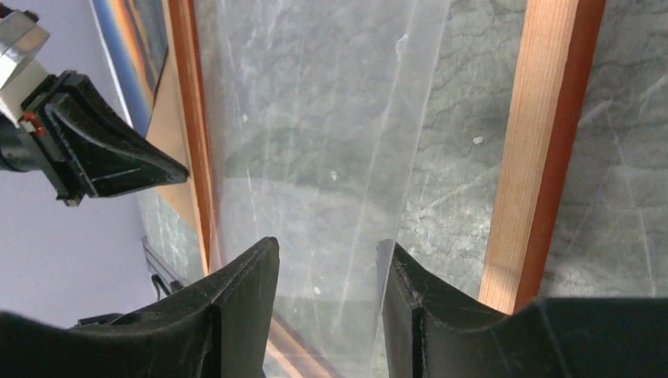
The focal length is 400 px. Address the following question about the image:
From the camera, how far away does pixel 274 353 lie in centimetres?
34.1

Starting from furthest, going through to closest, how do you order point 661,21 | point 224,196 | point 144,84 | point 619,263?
point 144,84 → point 224,196 → point 619,263 → point 661,21

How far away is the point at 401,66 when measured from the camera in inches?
6.94

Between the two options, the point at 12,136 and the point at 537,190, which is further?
the point at 12,136

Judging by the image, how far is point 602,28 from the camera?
0.372 ft

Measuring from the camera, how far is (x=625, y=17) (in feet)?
0.356

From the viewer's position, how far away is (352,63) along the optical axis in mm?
200

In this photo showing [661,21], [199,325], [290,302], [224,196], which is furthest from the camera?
[224,196]

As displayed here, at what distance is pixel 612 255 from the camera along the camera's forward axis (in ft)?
0.409

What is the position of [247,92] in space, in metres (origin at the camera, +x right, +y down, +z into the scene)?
(-0.064, -0.072, 0.295)

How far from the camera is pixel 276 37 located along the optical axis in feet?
0.816

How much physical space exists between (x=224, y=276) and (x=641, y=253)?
4.88 inches

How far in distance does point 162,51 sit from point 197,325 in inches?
16.02

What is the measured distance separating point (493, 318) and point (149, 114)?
0.525 m

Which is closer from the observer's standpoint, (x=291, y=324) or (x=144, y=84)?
(x=291, y=324)

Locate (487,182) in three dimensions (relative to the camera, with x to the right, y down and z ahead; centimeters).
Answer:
(6.1, -0.3, 15.5)

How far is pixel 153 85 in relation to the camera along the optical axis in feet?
1.528

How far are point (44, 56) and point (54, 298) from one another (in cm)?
42.0

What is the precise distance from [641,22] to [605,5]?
0.011 metres

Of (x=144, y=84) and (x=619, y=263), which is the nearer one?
(x=619, y=263)

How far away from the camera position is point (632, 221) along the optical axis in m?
0.118

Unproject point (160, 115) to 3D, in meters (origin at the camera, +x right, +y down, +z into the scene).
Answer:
(-0.206, -0.087, 0.473)

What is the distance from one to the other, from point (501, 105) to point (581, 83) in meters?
0.030
